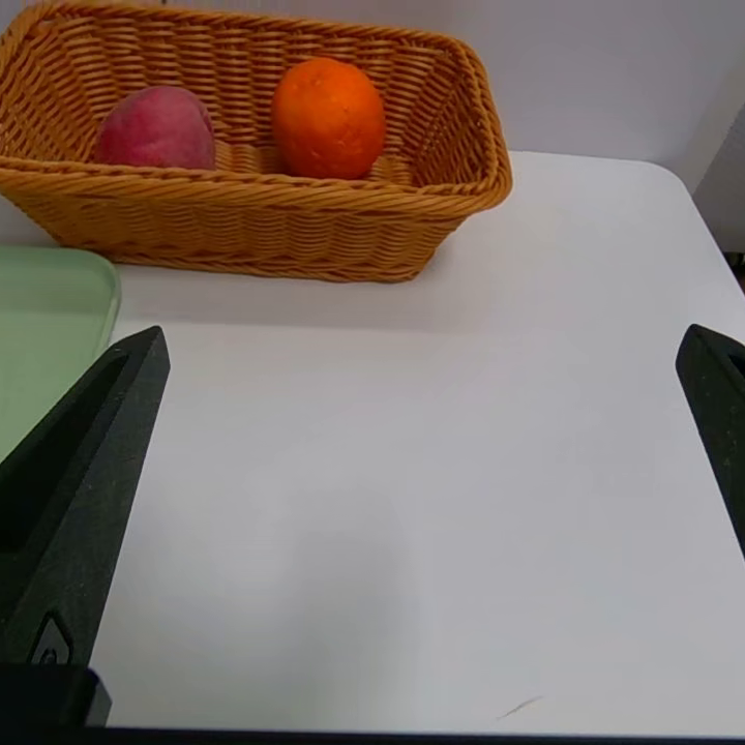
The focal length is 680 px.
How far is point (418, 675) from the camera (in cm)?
27.1
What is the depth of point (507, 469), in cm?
34.3
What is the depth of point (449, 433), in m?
0.354
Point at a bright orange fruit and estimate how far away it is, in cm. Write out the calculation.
Pixel: (327, 110)
Edges: (272, 118), (384, 118)
Span in pixels = 384 - 272 = 112 px
True span ~ 6.9 cm
Distance = focal length * true span / span in pixels = 680 * 6.9 / 112 = 41.9 cm
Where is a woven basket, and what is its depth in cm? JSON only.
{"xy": [244, 218], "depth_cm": 35.9}
